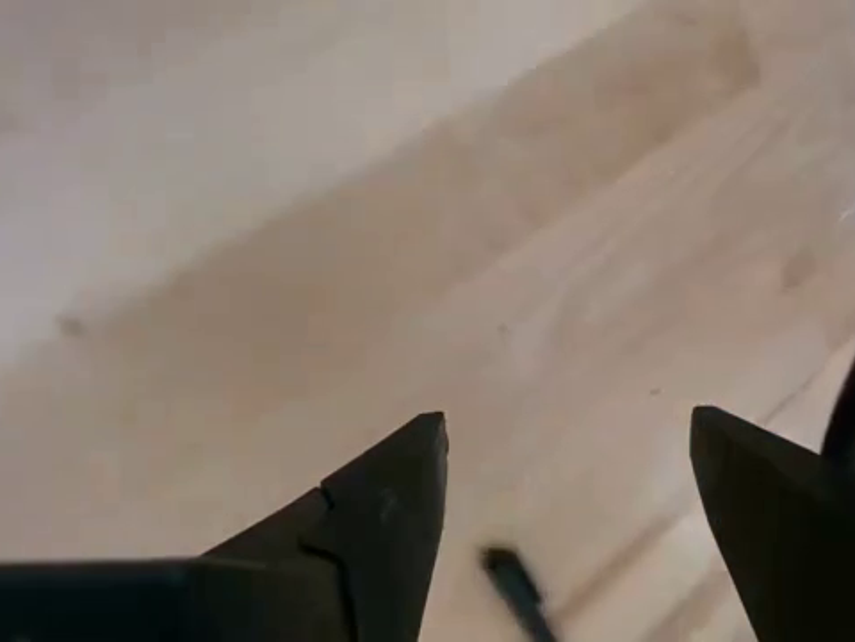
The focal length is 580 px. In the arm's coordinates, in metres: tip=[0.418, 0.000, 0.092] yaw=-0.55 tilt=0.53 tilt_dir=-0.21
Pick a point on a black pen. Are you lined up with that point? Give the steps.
Black pen: pixel (517, 589)
Going straight down, the gripper lands at: (407, 342)
Gap right in the image ≈ 0.038 m
Gap up in the image ≈ -0.101 m
Image right, in the arm's axes = (cos(yaw), sin(yaw)) = (cos(-0.55), sin(-0.55)) = (0.853, -0.523)
Image up, in the arm's axes = (-sin(yaw), cos(yaw)) = (0.523, 0.853)
Move = gap right · image right + gap up · image up = 0.038 · (0.853, -0.523) + (-0.101) · (0.523, 0.853) = (-0.020, -0.106) m
Goal = tip + move = (0.418, 0.000) + (-0.020, -0.106) = (0.398, -0.106) m
Distance to move = √((-0.020)² + (-0.106)²) = 0.108 m
Lined up (within 0.02 m)? 0.108 ≥ 0.02, so no
